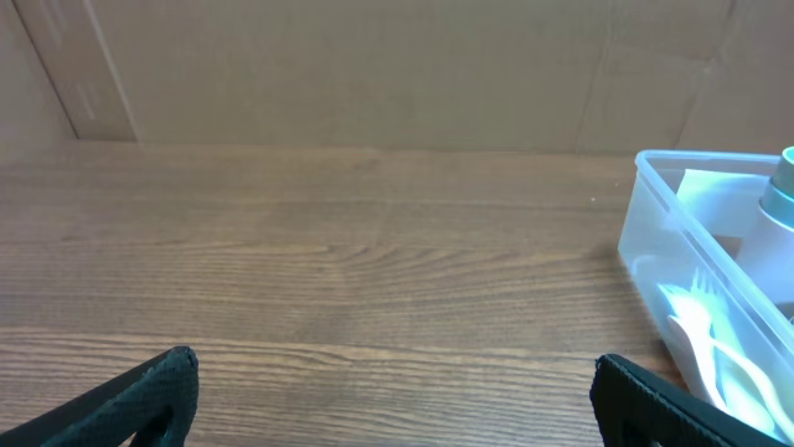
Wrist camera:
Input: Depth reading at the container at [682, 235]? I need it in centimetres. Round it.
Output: About 27 cm.
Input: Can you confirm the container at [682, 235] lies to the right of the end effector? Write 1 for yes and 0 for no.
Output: 1
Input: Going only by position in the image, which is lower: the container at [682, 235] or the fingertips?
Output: The fingertips.
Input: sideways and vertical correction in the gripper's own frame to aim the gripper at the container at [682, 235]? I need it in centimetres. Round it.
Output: Right 19 cm and down 5 cm.
